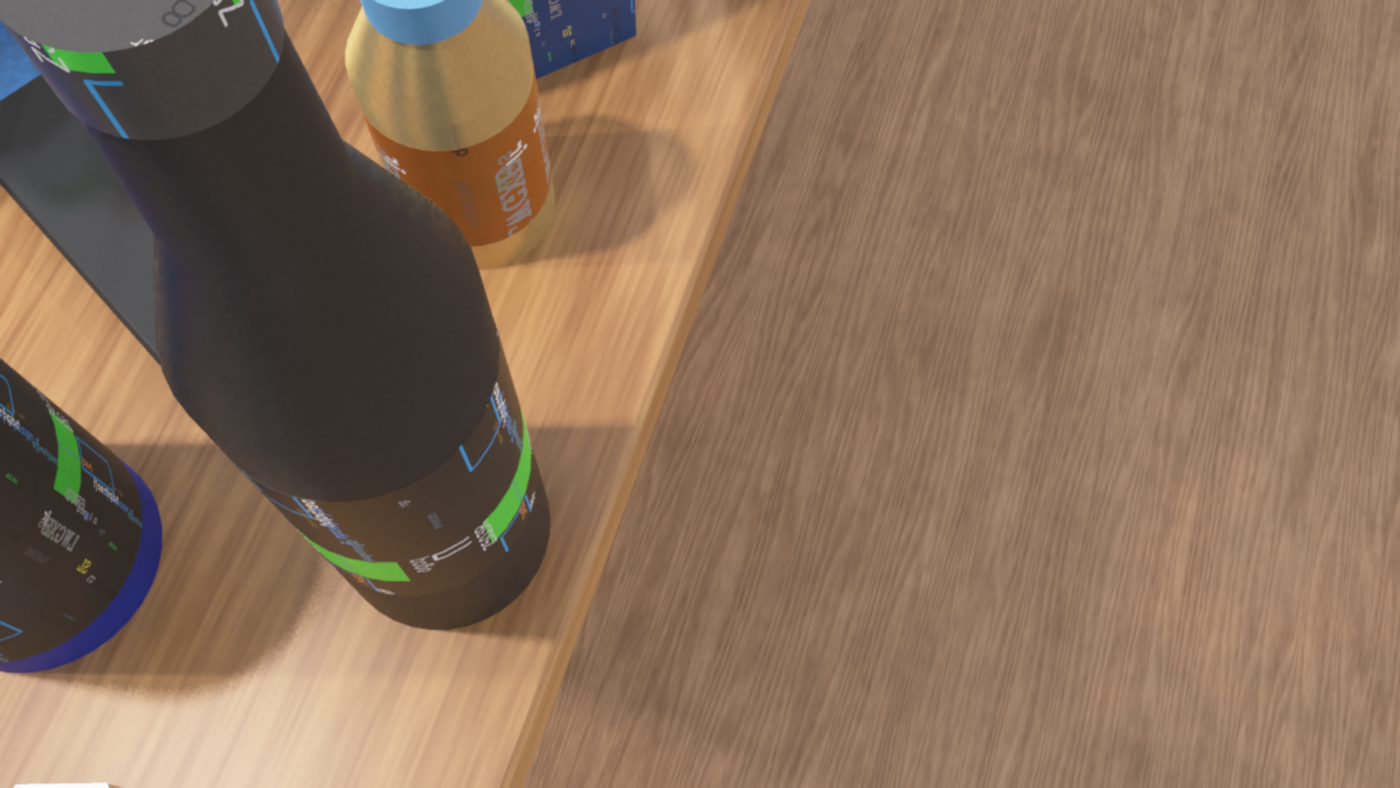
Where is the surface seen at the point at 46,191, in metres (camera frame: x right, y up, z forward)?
(-0.204, 0.063, 0.389)

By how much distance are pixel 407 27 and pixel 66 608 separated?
0.556 feet

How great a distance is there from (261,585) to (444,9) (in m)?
0.17

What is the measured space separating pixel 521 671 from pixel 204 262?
0.614ft

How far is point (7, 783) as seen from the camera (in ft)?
1.08

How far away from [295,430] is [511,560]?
0.12m

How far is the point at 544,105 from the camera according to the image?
16.37 inches

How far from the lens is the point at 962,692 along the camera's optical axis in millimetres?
1101

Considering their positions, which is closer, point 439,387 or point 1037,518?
point 439,387

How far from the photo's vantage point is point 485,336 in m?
0.24

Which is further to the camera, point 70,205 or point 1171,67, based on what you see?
point 1171,67

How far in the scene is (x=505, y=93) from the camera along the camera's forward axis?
324mm

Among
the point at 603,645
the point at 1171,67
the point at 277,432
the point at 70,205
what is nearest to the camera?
the point at 277,432

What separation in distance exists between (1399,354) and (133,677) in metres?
1.24

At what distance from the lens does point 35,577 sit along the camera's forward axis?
0.30 m

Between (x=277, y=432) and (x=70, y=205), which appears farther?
(x=70, y=205)

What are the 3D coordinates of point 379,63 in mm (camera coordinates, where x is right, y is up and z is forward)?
(-80, 83, 313)

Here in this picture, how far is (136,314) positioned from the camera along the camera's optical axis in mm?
373

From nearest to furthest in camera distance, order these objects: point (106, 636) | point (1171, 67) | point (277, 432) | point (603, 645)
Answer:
point (277, 432)
point (106, 636)
point (603, 645)
point (1171, 67)

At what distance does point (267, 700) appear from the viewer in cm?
33.8

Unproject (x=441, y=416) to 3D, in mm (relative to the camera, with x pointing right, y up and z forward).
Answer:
(-48, -4, 229)

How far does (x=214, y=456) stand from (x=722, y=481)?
82.7 centimetres

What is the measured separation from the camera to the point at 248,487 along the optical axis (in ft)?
1.19
